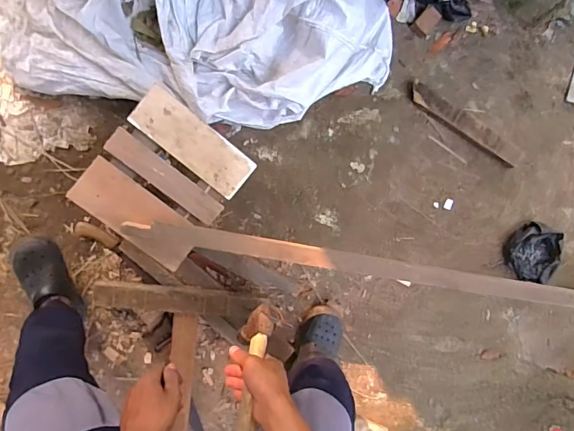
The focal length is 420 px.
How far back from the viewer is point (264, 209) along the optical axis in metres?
1.20

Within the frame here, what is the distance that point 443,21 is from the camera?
3.912ft

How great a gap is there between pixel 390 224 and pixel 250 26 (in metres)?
0.67

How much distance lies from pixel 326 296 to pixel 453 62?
2.516 feet

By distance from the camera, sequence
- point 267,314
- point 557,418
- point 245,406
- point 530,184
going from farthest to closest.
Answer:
point 557,418 > point 530,184 > point 267,314 > point 245,406

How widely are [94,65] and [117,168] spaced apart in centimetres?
34.1

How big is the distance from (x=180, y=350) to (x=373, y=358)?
22.83 inches

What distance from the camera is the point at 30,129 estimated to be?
44.11 inches

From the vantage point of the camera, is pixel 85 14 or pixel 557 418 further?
pixel 557 418

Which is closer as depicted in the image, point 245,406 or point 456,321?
point 245,406

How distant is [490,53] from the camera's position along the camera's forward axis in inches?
47.92

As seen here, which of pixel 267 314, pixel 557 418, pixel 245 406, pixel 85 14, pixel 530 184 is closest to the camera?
pixel 245 406

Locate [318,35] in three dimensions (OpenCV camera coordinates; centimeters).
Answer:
(7.5, -42.0, 98.3)

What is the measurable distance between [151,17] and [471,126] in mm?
917

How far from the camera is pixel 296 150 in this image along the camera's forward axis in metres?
1.19

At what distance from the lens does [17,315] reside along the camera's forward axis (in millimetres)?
1163

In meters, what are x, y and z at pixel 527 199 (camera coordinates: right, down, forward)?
(0.718, -0.048, 1.261)

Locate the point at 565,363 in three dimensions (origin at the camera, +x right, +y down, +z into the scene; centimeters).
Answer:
(89.1, 47.5, 135.7)

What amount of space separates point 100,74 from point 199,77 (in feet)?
0.81

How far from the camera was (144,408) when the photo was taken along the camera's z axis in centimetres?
53.5

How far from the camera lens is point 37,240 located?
3.357 ft

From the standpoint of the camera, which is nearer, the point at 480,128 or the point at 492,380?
the point at 480,128

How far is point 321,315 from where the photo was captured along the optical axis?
1184 mm
